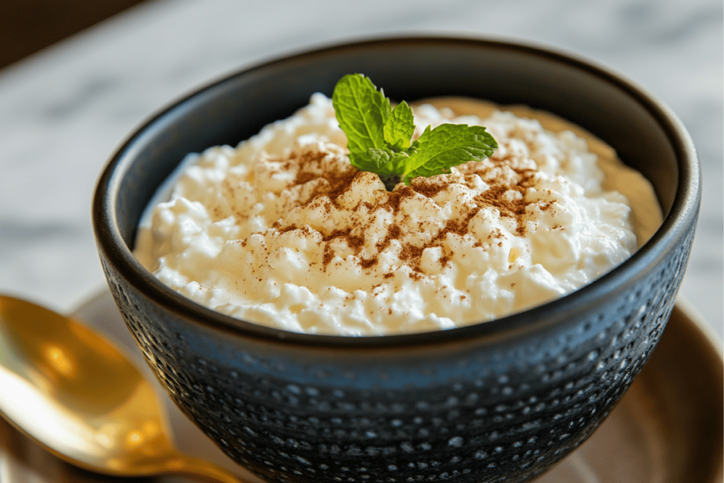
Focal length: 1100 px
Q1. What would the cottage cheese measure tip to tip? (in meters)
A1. 0.10

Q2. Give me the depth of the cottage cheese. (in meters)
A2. 0.22

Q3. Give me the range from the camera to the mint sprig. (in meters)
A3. 0.23

